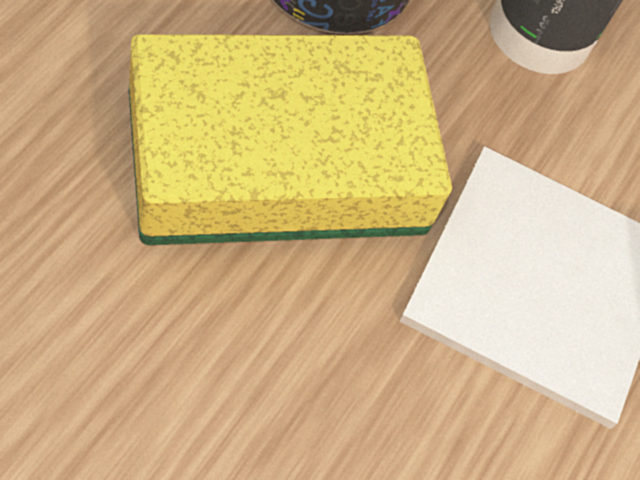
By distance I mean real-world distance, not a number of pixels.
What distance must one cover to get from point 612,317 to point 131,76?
194 mm

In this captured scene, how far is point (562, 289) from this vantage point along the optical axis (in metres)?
0.41

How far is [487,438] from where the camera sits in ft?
1.25

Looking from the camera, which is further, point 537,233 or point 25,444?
point 537,233

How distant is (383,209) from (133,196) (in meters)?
0.09

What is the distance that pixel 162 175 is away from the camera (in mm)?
369

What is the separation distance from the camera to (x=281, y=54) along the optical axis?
40.2 centimetres

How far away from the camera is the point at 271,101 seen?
0.39 meters

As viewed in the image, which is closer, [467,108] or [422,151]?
[422,151]

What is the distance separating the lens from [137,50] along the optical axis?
391 mm

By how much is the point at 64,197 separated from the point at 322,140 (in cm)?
9.4

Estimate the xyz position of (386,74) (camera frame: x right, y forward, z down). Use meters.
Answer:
(0.024, 0.406, -0.060)

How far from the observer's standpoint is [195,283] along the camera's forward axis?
388 mm

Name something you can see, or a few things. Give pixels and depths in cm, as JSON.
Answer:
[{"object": "sponge", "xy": [283, 138], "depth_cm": 38.4}]

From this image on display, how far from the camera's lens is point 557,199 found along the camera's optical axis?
1.398 feet

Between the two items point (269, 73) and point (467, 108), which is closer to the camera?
point (269, 73)

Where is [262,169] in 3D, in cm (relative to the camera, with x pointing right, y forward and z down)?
(-1.9, 37.7, -2.4)

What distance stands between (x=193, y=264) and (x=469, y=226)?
103 mm
